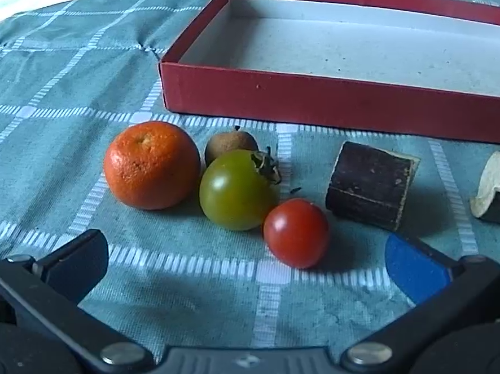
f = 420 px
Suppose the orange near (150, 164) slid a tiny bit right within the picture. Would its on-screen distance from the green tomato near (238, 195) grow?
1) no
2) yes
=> 1
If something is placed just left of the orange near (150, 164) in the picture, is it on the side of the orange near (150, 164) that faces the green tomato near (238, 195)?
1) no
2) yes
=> 1
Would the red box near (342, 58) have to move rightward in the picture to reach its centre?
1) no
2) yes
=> 1
